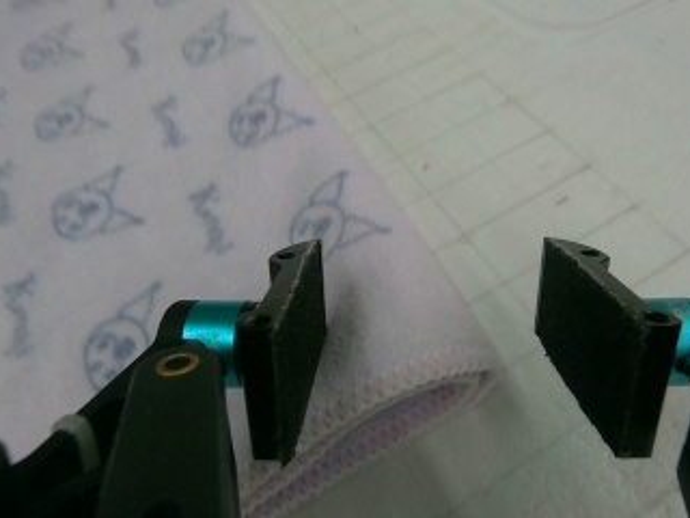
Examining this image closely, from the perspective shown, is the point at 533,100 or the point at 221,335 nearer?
the point at 221,335

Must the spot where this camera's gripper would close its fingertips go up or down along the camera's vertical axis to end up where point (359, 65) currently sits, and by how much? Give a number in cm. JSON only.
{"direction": "up", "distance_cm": 8.5}

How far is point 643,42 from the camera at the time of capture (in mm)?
166

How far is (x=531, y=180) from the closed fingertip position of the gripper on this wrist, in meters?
0.060

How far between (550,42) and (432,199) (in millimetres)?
90

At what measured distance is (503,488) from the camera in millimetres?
99

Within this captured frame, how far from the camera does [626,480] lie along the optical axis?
3.75 inches

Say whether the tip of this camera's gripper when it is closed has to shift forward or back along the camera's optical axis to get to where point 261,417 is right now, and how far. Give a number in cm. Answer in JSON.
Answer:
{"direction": "back", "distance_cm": 4.2}

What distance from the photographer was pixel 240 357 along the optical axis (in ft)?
0.235

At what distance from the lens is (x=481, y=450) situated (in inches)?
4.10

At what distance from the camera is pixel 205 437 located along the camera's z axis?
0.057 metres

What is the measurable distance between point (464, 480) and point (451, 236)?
6.6cm

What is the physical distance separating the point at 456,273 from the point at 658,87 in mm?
103

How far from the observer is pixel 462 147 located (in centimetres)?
15.5

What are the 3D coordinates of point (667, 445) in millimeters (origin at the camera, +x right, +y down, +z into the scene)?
(71, 41, 97)

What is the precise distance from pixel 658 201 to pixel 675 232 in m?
0.011

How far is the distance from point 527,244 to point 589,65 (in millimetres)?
84

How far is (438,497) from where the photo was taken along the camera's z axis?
0.101 m

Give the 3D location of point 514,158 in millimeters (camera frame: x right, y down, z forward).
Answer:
(55, -33, 149)

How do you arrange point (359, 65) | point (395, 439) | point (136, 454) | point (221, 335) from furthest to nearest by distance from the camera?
point (359, 65)
point (395, 439)
point (221, 335)
point (136, 454)

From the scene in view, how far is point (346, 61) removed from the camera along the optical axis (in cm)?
19.3

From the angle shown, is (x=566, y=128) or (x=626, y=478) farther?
(x=566, y=128)

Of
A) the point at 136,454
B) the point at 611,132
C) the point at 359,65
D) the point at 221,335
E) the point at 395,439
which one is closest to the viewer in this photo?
the point at 136,454

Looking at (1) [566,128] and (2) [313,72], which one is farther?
(2) [313,72]

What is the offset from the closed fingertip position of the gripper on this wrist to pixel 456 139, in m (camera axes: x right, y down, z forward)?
(0.020, -0.047, 0.047)

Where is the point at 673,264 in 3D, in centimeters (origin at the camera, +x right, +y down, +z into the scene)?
(8.9, 0.1, 11.9)

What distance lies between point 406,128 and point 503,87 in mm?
40
